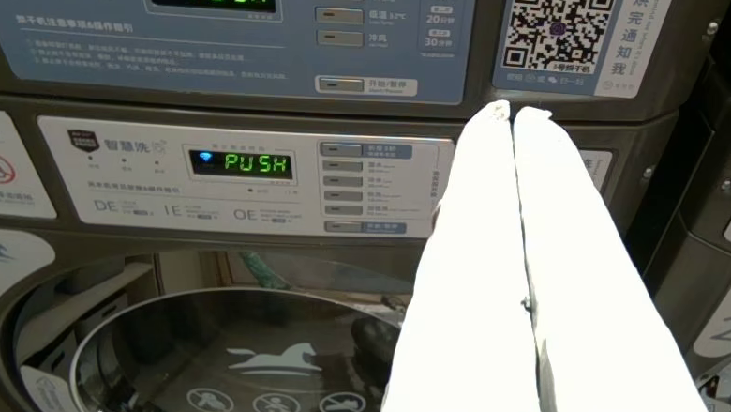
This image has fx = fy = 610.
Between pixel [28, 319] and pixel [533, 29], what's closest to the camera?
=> pixel [533, 29]
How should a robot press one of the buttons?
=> Press it straight in with a fingertip, gently, and release without touching the neighbouring buttons.
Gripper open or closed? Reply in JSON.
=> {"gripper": "closed"}
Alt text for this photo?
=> White gripper fingers in front of stacked laundry machines with control panels and a round glass door.
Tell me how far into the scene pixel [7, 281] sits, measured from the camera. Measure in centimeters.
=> 59 cm
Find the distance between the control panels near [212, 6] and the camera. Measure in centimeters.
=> 36 cm
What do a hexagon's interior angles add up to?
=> The interior angles of a hexagon add up to 720 degrees.
